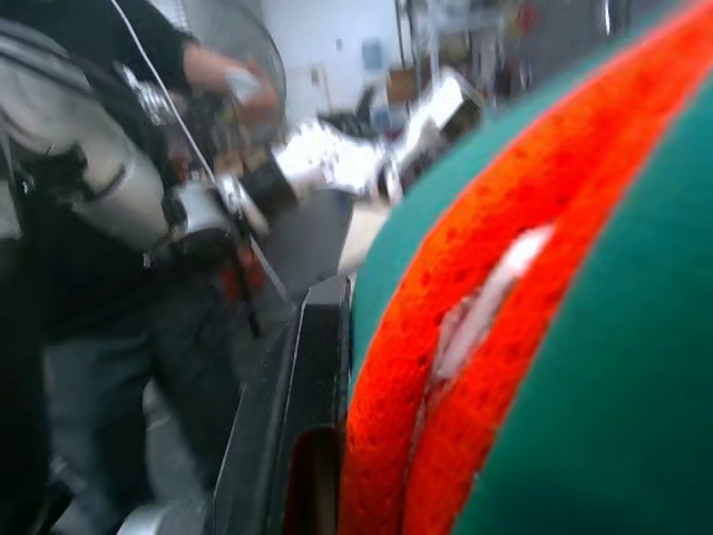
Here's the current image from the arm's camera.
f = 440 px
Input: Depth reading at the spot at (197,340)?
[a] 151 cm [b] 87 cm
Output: [b]
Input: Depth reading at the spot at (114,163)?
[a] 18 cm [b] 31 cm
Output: [b]
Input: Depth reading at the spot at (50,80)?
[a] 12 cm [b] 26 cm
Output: [b]
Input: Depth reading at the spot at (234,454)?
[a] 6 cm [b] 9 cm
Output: [a]
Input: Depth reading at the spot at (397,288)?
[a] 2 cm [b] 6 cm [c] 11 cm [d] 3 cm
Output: [b]
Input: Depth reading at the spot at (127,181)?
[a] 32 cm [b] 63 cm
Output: [a]
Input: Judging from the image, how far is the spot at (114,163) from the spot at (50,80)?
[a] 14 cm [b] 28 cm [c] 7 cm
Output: [c]
